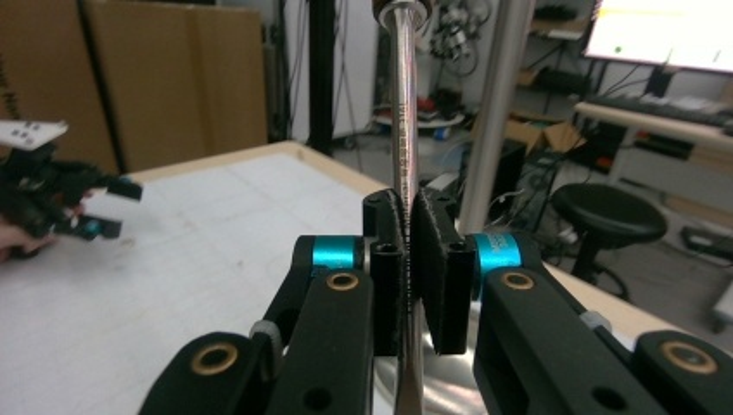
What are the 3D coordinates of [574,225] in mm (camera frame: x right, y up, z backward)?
(602, -54, -1079)

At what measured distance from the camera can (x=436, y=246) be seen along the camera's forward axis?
8.5cm

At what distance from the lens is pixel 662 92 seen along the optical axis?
1.432 metres

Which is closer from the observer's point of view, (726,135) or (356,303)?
(356,303)

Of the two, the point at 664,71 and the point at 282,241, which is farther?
the point at 664,71

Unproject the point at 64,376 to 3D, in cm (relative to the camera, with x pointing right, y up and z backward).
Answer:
(-25.0, -14.0, -31.0)

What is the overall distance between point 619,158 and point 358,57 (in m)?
1.784

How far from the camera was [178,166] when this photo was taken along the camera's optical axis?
73.5 cm

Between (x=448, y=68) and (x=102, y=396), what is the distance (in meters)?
3.358

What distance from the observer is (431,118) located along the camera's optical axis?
9.892 ft

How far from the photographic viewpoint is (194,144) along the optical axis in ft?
6.435

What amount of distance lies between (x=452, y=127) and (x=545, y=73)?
2.522ft

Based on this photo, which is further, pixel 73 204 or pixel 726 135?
pixel 726 135

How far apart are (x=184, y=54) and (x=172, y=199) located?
4.856 ft

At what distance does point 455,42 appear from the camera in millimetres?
3105

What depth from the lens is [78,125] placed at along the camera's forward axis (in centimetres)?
160.7

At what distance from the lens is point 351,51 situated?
2626 mm
